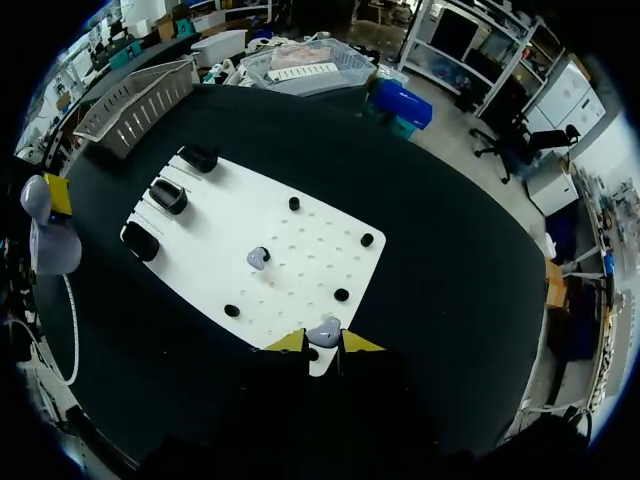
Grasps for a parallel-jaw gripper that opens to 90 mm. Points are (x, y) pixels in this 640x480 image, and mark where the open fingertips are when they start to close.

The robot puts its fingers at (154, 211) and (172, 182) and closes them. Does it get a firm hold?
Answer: Yes

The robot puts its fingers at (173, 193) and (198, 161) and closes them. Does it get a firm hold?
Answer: No

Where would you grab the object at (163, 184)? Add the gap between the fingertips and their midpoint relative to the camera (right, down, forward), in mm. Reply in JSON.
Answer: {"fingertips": [[161, 219], [185, 185]], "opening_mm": 49, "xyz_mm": [-174, -57, 193]}

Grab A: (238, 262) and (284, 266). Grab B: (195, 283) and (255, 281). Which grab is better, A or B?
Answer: A

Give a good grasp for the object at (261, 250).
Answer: [[242, 264], [279, 264]]

